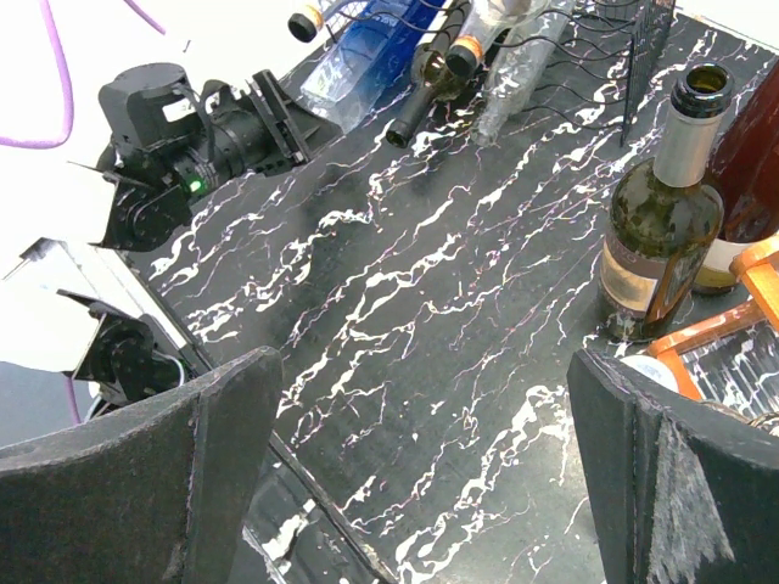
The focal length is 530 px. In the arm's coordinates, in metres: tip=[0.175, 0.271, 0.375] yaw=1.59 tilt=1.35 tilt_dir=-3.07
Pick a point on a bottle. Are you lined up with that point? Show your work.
Bottle: at (666, 203)
Spot straight below the gripper: (526, 498)
Offset right in the image ~ 0.114 m
Offset up in the image ~ 0.147 m
Image right, in the arm's axes = (cos(yaw), sin(yaw)) = (cos(1.59), sin(1.59)) = (-0.019, 1.000)
Image up, in the arm's axes = (-sin(yaw), cos(yaw)) = (-1.000, -0.019)
Move = offset right * image right + offset up * image up = 0.114 * (-0.019, 1.000) + 0.147 * (-1.000, -0.019) = (-0.149, 0.111) m
Goal = tip + move = (0.175, 0.271) + (-0.149, 0.111) = (0.026, 0.382) m
Length of the move = sqrt((-0.149)**2 + 0.111**2) = 0.186 m
Lined up (within 0.02 m)? 0.186 >= 0.02, so no
